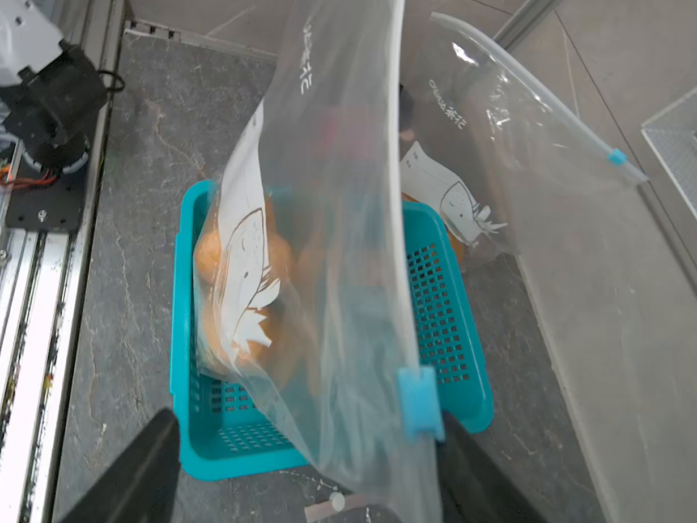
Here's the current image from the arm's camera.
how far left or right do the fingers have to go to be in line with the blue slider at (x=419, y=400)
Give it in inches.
right by 0.9
